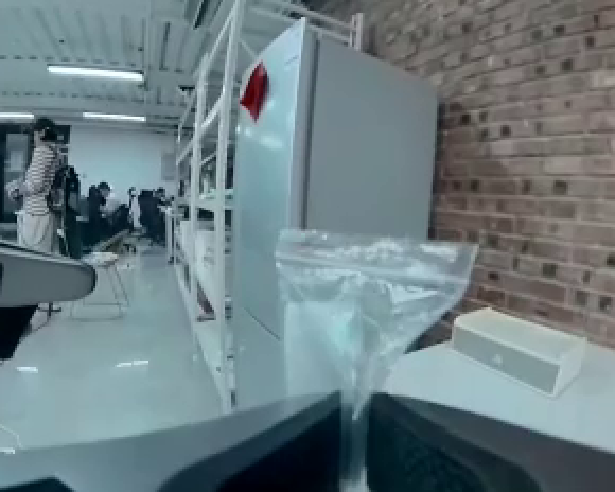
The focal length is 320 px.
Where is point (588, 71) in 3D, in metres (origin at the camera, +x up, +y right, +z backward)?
(0.476, 0.731, -0.574)

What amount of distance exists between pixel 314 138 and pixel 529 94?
66.2cm

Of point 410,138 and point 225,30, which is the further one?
point 225,30

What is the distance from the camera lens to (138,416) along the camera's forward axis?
1.493m

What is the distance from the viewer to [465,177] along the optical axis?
3.229 feet

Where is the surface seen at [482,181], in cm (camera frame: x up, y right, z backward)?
(21.3, 56.7, -92.2)

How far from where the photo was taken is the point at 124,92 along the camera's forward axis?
4.196 metres

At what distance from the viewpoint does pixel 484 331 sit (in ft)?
1.867

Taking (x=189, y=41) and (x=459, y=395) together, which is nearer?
(x=459, y=395)

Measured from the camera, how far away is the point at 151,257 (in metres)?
4.589

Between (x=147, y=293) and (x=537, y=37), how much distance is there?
374.7 centimetres

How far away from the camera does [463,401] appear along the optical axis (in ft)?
1.535

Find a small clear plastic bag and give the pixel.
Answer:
(361, 295)

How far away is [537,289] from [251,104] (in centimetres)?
105.0

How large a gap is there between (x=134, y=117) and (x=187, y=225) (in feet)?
10.080

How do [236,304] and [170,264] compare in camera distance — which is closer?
[236,304]

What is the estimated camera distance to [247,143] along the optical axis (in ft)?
3.441

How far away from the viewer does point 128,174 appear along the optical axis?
4569 millimetres
